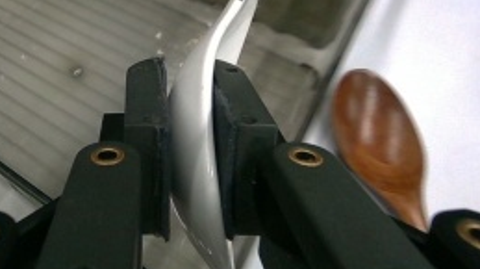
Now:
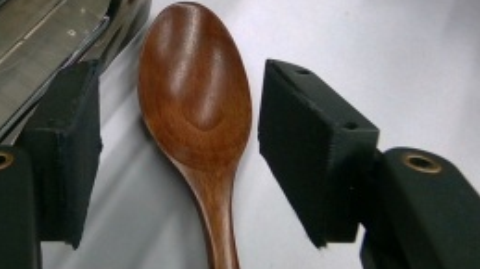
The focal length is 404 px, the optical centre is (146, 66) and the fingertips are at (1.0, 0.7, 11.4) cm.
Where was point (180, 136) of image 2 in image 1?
[373, 170]
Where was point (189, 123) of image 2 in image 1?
[379, 161]
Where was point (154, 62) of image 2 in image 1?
[346, 121]
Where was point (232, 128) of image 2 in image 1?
[411, 162]
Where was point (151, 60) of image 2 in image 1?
[343, 120]
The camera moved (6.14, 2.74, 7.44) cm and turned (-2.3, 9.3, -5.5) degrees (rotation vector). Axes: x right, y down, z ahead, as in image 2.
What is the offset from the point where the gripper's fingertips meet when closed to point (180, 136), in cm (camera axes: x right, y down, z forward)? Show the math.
Same point in image 1: (373, 170)
Lens distortion: small
Corrected for the turn = (373, 170) rotated by (2.3, -9.3, 5.5) degrees = (283, 163)
Shift in x = 283 - 180 = 103 px
Pixels from centre = 283 - 146 = 137 px
Depth = (focal length * move right - pixels from centre * move ahead) / shift = (404 * 6.14 - 137 * 7.44) / 103 = (2480.56 - 1019.28) / 103 = 1461.28 / 103 = 14.2 cm
Right of the camera = (x - centre x) * depth / focal length = (180 - 146) * 14.2 / 404 = 1.2 cm
Down from the camera = (y - centre y) * depth / focal length = (136 - 66) * 14.2 / 404 = 2.5 cm
From the fingertips = (right, down, depth) - fingertips = (1.2, 2.5, 14.2) - (1.0, 0.7, 11.4) = (0.2, 1.8, 2.8) cm
Would the fingertips close on that exact spot? no
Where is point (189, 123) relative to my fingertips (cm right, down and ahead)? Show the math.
Same point in image 1: (379, 161)
Lens distortion: small
Corrected for the turn = (379, 161) rotated by (2.3, -9.3, 5.5) degrees = (289, 155)
Shift in x = 289 - 189 = 100 px
Pixels from centre = 289 - 146 = 143 px
Depth = (focal length * move right - pixels from centre * move ahead) / shift = (404 * 6.14 - 143 * 7.44) / 100 = (2480.56 - 1063.92) / 100 = 1416.64 / 100 = 14.2 cm
Right of the camera = (x - centre x) * depth / focal length = (189 - 146) * 14.2 / 404 = 1.5 cm
Down from the camera = (y - centre y) * depth / focal length = (123 - 66) * 14.2 / 404 = 2.0 cm
From the fingertips = (right, down, depth) - fingertips = (1.5, 2.0, 14.2) - (1.0, 0.7, 11.4) = (0.5, 1.3, 2.8) cm
Would the fingertips close on that exact spot? no
